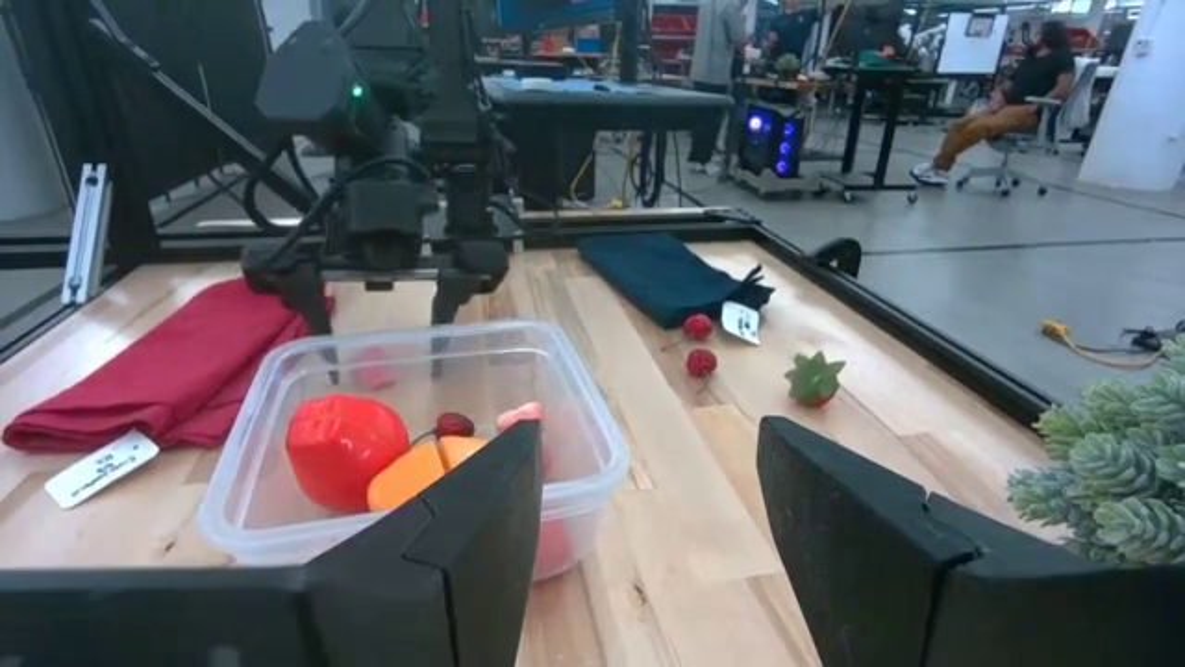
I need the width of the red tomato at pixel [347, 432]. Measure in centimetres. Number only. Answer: 5.1
